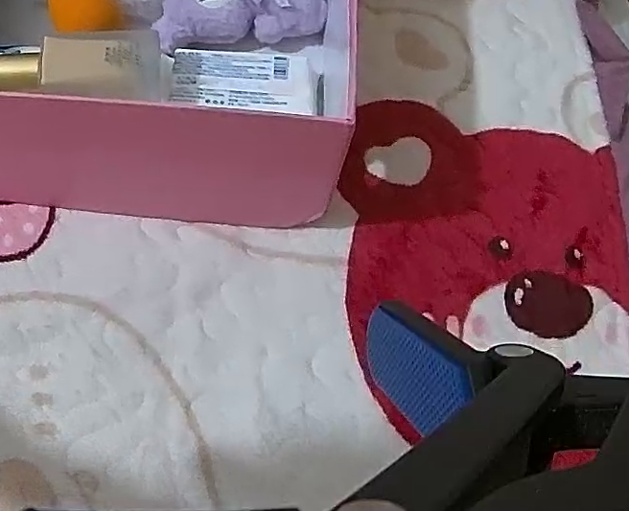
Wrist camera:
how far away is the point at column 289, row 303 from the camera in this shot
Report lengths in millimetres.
364 millimetres.
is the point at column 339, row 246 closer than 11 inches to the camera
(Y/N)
N.
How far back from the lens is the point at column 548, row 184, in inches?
15.9 inches.
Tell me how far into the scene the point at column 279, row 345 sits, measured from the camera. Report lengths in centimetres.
35.4 centimetres.
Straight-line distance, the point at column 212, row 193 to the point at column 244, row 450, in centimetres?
12.4 centimetres.
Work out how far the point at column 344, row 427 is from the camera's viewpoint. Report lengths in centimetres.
33.9 centimetres.
